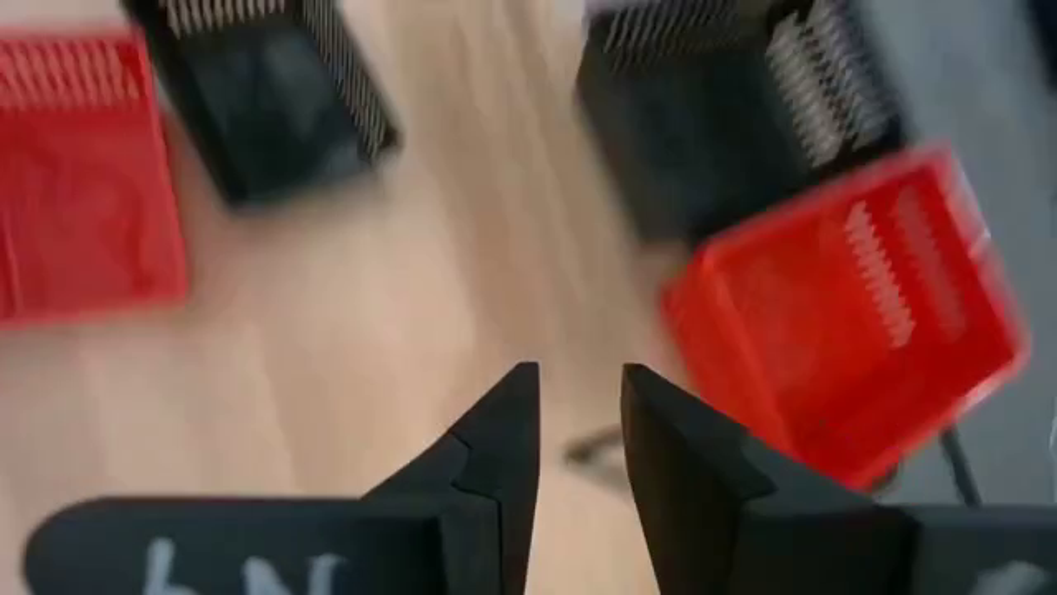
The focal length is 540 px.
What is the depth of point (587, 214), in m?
0.438
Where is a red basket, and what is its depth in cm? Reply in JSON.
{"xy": [849, 331], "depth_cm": 31.8}
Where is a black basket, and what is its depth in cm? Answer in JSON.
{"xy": [266, 76], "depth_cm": 37.4}
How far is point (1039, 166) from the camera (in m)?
1.433
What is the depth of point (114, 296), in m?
0.327
